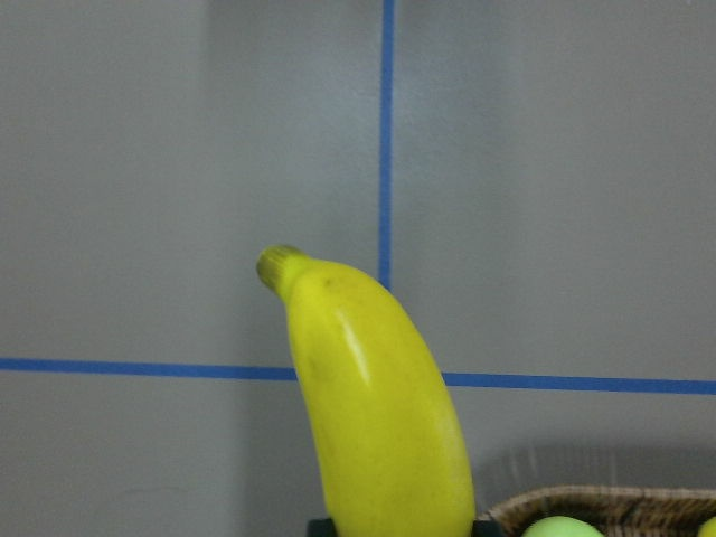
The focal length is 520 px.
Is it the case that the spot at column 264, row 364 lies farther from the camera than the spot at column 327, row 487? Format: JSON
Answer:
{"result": true}
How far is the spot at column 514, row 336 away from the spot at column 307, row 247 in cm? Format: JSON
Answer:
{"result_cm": 18.2}
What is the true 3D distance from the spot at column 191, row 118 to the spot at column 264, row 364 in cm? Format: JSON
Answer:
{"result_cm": 22.7}
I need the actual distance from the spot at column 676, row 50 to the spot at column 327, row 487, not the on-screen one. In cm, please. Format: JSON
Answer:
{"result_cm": 47.3}
